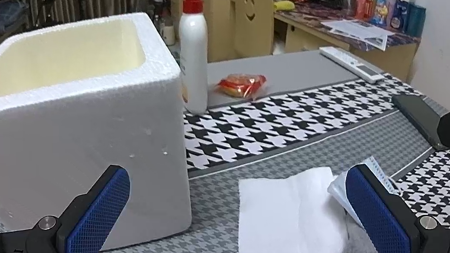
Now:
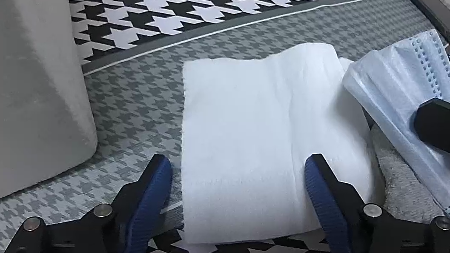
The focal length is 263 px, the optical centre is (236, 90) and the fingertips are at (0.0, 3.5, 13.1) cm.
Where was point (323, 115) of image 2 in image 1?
[319, 209]
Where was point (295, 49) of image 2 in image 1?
[305, 172]
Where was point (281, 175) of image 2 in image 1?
[291, 242]
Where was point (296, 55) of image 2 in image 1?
[305, 176]
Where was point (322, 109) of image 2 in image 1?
[319, 205]
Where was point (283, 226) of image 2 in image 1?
out of view
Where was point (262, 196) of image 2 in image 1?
[281, 251]
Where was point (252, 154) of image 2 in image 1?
[277, 232]
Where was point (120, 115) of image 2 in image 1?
[202, 208]
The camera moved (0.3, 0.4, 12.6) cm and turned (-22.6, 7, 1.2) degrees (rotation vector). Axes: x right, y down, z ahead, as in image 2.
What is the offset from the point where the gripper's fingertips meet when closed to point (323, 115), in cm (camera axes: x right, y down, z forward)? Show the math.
In image 1: (319, 209)
Lens distortion: too large to triangulate
Depth by eye ≈ 14.2 cm
Right of the camera ≈ 4.9 cm
Down from the camera ≈ 1.4 cm
From the fingertips = (right, down, depth) - fingertips = (4.9, 1.4, 14.2) - (0.0, 3.5, 13.1) = (4.9, -2.1, 1.1) cm
Between the fingers? no
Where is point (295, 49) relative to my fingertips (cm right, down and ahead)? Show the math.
In image 1: (305, 172)
Lens distortion: too large to triangulate
Depth by eye ≈ 17.3 cm
Right of the camera ≈ 4.0 cm
Down from the camera ≈ -2.8 cm
From the fingertips = (right, down, depth) - fingertips = (4.0, -2.8, 17.3) - (0.0, 3.5, 13.1) = (4.0, -6.3, 4.2) cm
Between the fingers? no
